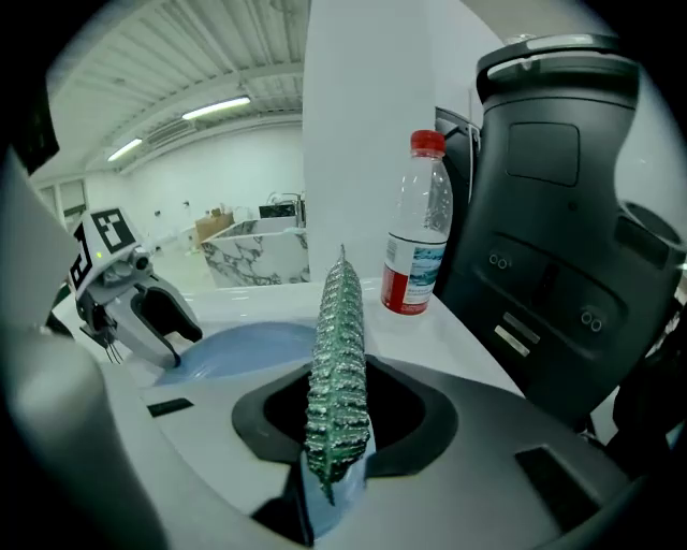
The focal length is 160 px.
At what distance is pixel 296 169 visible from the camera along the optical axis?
3.051 meters

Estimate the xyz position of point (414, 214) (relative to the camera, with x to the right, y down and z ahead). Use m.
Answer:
(0.064, -0.057, 0.139)

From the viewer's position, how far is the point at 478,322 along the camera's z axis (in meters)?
0.350

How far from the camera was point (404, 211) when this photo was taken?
0.149 meters

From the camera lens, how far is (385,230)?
1.020 feet

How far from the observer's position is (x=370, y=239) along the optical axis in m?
0.314

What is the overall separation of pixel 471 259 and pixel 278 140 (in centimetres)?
408.3

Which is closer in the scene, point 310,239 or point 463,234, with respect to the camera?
point 310,239

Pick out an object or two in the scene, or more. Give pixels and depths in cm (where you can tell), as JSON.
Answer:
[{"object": "green glittery scrubber", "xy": [337, 355]}, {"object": "red cap", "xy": [427, 141], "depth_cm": 11.1}]

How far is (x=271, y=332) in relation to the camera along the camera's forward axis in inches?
7.78

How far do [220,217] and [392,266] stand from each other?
3842 millimetres

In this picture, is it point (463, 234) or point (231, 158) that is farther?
point (231, 158)

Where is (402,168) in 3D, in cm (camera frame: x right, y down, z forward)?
(10.3, -19.8, 25.6)

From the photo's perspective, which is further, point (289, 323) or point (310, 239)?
point (310, 239)

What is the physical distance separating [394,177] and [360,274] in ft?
0.669

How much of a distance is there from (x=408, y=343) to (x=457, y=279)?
352 mm

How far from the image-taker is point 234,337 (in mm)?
179

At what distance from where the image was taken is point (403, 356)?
17.9 centimetres
